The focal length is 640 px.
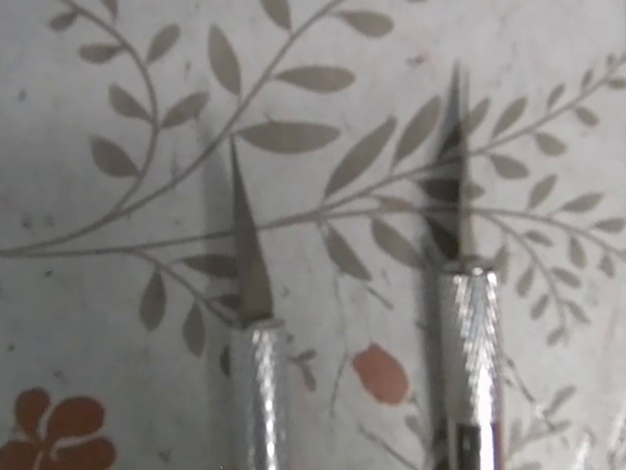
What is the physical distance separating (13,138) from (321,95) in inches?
1.62

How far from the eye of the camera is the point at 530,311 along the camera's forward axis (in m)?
0.096

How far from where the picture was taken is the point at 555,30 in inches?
3.57

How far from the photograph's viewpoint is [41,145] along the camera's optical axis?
0.274 ft

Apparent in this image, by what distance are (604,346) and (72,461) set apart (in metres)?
0.078

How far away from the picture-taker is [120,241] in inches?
3.40

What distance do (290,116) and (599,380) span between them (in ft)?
0.190

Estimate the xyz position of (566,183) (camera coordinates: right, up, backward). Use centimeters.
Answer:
(3.5, 0.7, -9.4)

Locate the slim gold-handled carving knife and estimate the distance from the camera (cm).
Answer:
[259,435], 9.1 cm

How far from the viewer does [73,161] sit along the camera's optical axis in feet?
0.276

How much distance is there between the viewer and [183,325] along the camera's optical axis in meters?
0.089

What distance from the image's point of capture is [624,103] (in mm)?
93

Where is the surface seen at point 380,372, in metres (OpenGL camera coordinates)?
(0.009, -0.018, -0.094)

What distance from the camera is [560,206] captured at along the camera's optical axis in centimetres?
9.4
